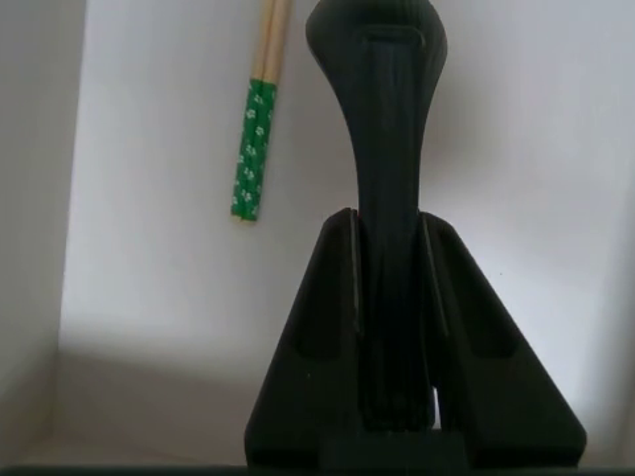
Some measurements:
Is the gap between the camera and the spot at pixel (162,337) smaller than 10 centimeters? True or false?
False
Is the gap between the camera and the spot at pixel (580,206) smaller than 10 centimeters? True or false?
False
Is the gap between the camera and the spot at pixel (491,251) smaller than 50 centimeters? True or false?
True
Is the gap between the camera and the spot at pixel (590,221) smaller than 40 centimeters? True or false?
True
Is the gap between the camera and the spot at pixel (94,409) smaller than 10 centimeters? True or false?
False
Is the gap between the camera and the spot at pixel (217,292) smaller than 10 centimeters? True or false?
False
